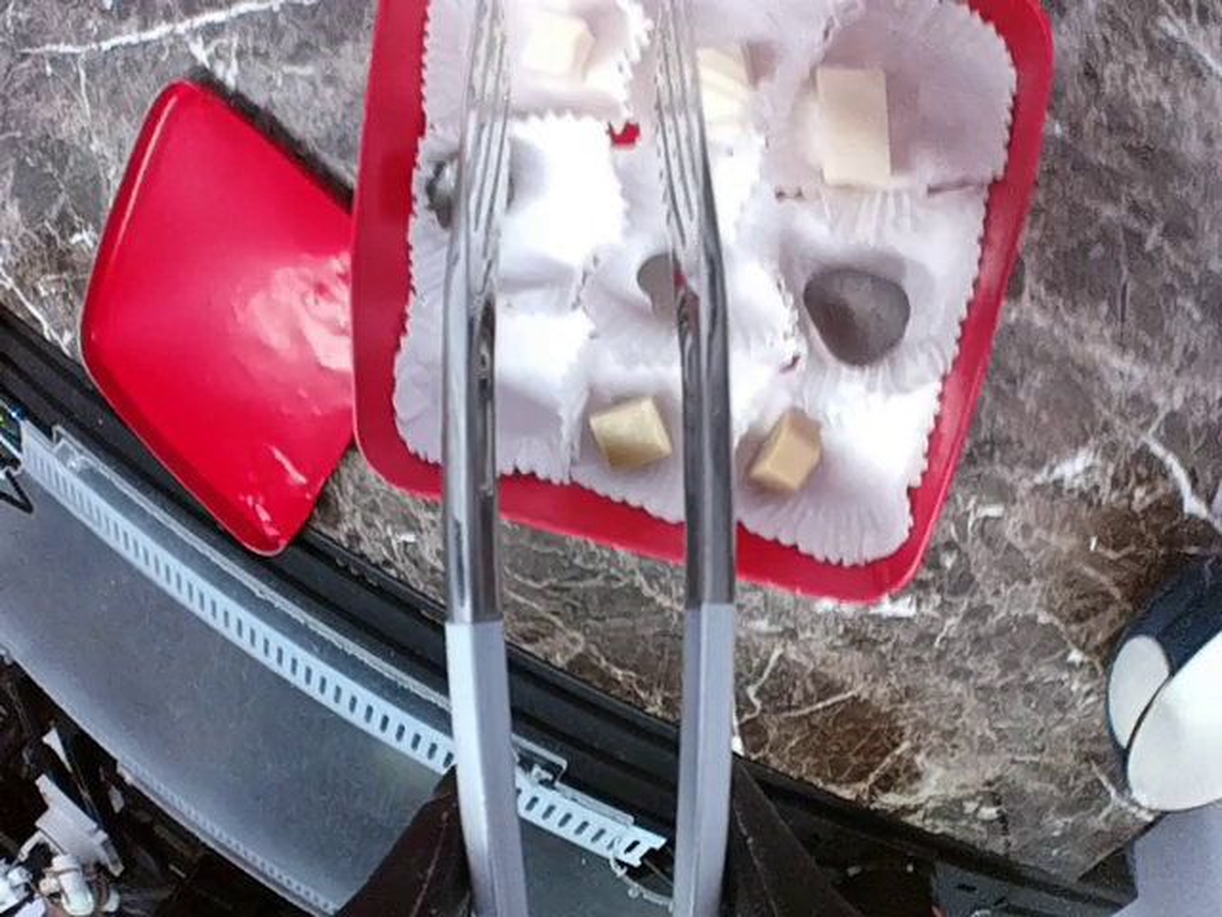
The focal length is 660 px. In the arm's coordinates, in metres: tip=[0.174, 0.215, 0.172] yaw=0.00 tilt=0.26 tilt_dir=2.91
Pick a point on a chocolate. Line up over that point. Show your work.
Chocolate: at (858, 312)
Where the gripper would land: (707, 441)
Offset right in the picture ≈ 0.047 m
Offset up in the picture ≈ 0.054 m
Picture right, in the arm's axes = (cos(yaw), sin(yaw)) = (cos(0.00), sin(0.00)) = (1.000, 0.000)
Picture up, in the arm's axes = (-sin(yaw), cos(yaw)) = (0.000, 1.000)
Move = offset right · picture right + offset up · picture up = 0.047 · (1.000, 0.000) + 0.054 · (0.000, 1.000) = (0.047, 0.054) m
New position = tip + move = (0.174, 0.215) + (0.047, 0.054) = (0.221, 0.269) m
Length of the move = √(0.047² + 0.054²) = 0.072 m
Lined up already (within 0.02 m)? 0.072 ≥ 0.02, so no
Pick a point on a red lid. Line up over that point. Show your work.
Red lid: at (220, 325)
Where the gripper would land: (707, 441)
Offset right in the picture ≈ -0.229 m
Offset up in the picture ≈ 0.039 m
Picture right, in the arm's axes = (cos(yaw), sin(yaw)) = (cos(0.00), sin(0.00)) = (1.000, 0.000)
Picture up, in the arm's axes = (-sin(yaw), cos(yaw)) = (0.000, 1.000)
Move = offset right · picture right + offset up · picture up = -0.229 · (1.000, 0.000) + 0.039 · (0.000, 1.000) = (-0.229, 0.039) m
New position = tip + move = (0.174, 0.215) + (-0.229, 0.039) = (-0.055, 0.254) m
Length of the move = √((-0.229)² + 0.039²) = 0.232 m
Lined up already (within 0.02 m)? 0.232 ≥ 0.02, so no
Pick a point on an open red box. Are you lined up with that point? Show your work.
Open red box: at (999, 287)
Where the gripper would land: (707, 441)
Offset right in the picture ≈ 0.080 m
Offset up in the picture ≈ 0.070 m
Picture right, in the arm's axes = (cos(yaw), sin(yaw)) = (cos(0.00), sin(0.00)) = (1.000, 0.000)
Picture up, in the arm's axes = (-sin(yaw), cos(yaw)) = (0.000, 1.000)
Move = offset right · picture right + offset up · picture up = 0.080 · (1.000, 0.000) + 0.070 · (0.000, 1.000) = (0.080, 0.070) m
New position = tip + move = (0.174, 0.215) + (0.080, 0.070) = (0.254, 0.285) m
Length of the move = √(0.080² + 0.070²) = 0.106 m
Lined up (within 0.02 m)? 0.106 ≥ 0.02, so no
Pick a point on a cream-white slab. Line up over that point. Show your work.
Cream-white slab: at (852, 100)
Where the gripper would land: (707, 441)
Offset right in the picture ≈ 0.042 m
Offset up in the picture ≈ 0.120 m
Picture right, in the arm's axes = (cos(yaw), sin(yaw)) = (cos(0.00), sin(0.00)) = (1.000, 0.000)
Picture up, in the arm's axes = (-sin(yaw), cos(yaw)) = (0.000, 1.000)
Move = offset right · picture right + offset up · picture up = 0.042 · (1.000, 0.000) + 0.120 · (0.000, 1.000) = (0.042, 0.120) m
New position = tip + move = (0.174, 0.215) + (0.042, 0.120) = (0.216, 0.335) m
Length of the move = √(0.042² + 0.120²) = 0.127 m
Lined up already (within 0.02 m)? 0.127 ≥ 0.02, so no
